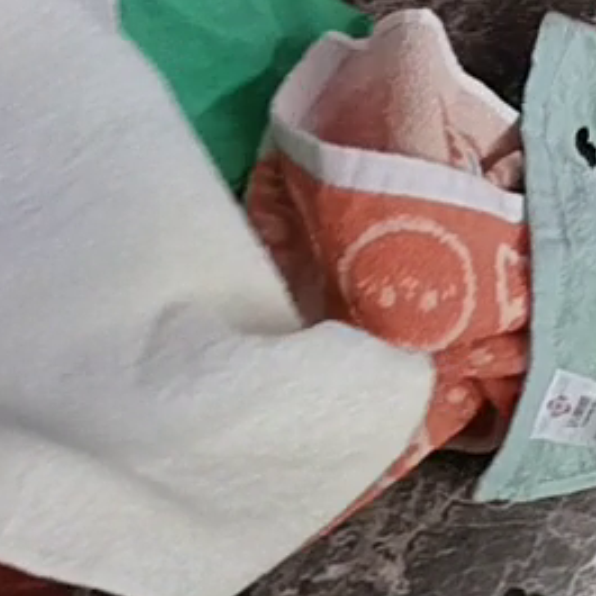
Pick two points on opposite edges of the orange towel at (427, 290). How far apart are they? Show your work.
True size ~ 17.6 cm
Edges: (336, 33), (484, 448)
Size in the image = sqrt((484 - 336)**2 + (448 - 33)**2) = 441 px
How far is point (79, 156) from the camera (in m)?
0.20
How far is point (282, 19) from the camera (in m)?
0.36
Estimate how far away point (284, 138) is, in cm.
27.9
